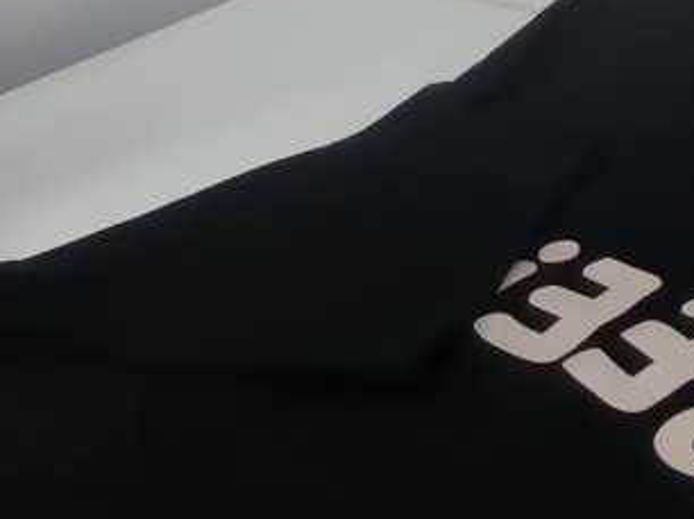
Which is nearest the camera out of the spot at <109, 132> and the spot at <549, 286>?
the spot at <549, 286>

Which is nearest the camera out of the spot at <302, 30> and the spot at <37, 492>?
the spot at <37, 492>

Which is nearest the camera out of the spot at <252, 248> and the spot at <661, 449>?
the spot at <661, 449>

How far away from the viewer does the spot at <309, 62> sit (millimeters)?
~710 mm

